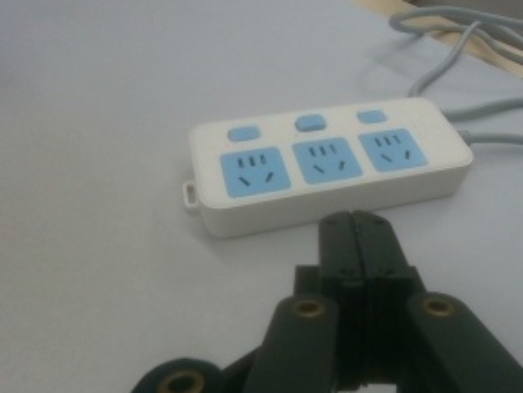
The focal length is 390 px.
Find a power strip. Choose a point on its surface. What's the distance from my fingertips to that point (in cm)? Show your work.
Where the fingertips would meet: at (347, 240), depth ~ 11.2 cm
Power strip: at (294, 167), depth ~ 22.2 cm
Forward = object depth - fingertip depth = 22.2 - 11.2 = 11.0 cm
Right of the fingertips ~ -2.1 cm
Down from the fingertips ~ -3.4 cm
Total distance = sqrt(forward**2 + right**2 + down**2) = sqrt(11.0**2 + (-2.1)**2 + (-3.4)**2) = 11.7 cm
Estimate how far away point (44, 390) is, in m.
0.169
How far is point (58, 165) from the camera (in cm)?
24.8
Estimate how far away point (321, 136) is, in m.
0.242
